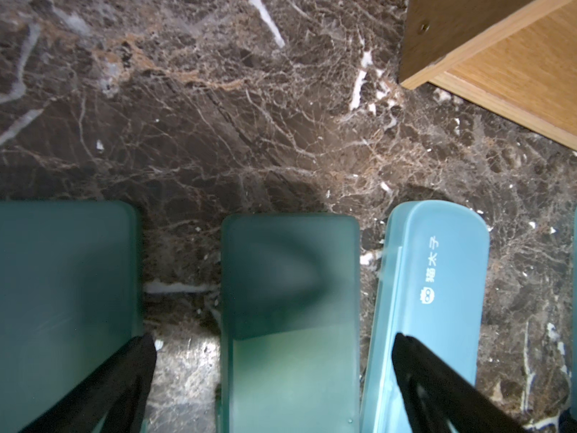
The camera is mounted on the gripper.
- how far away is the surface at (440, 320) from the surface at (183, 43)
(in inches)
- about 8.1 inches
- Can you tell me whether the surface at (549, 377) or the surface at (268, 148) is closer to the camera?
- the surface at (268, 148)
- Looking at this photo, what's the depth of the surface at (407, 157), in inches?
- about 6.7 inches
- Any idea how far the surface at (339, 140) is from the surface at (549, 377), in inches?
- about 10.6 inches
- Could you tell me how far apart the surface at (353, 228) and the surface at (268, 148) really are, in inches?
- about 2.4 inches
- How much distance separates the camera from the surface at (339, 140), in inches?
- about 6.0 inches
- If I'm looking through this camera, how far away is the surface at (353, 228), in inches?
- about 4.9 inches
